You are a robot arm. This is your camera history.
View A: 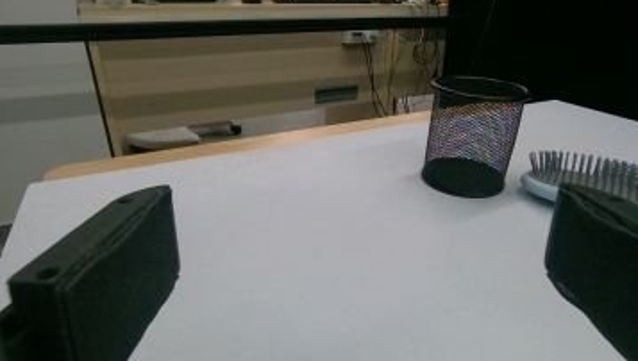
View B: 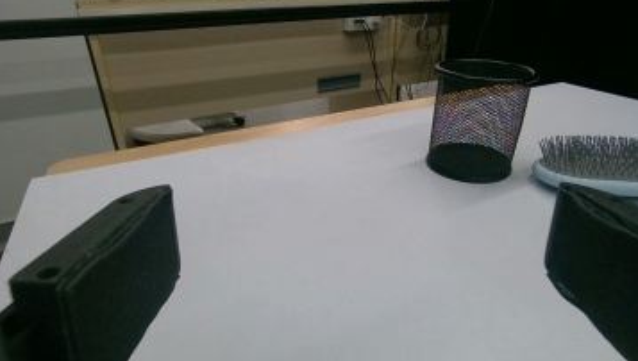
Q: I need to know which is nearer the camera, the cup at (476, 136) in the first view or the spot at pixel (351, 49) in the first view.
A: cup at (476, 136) in the first view
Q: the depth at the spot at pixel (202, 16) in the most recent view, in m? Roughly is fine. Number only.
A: 1.04
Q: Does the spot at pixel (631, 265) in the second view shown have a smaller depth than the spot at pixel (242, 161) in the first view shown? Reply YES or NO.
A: YES.
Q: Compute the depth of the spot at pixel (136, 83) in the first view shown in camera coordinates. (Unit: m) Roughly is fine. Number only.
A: 1.32
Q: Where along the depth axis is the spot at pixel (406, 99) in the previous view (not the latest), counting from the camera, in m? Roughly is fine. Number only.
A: 1.85
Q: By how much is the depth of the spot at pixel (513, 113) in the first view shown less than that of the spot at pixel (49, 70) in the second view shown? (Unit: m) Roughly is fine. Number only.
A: 0.83
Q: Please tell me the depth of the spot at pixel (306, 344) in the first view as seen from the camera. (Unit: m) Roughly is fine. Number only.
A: 0.22
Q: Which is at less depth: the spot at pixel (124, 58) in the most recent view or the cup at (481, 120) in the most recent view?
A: cup at (481, 120) in the most recent view
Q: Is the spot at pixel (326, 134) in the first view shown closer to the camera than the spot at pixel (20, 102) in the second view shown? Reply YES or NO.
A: YES.
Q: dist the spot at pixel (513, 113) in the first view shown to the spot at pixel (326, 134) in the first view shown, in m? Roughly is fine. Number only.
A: 0.29
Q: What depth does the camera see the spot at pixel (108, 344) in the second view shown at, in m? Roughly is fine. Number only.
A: 0.06
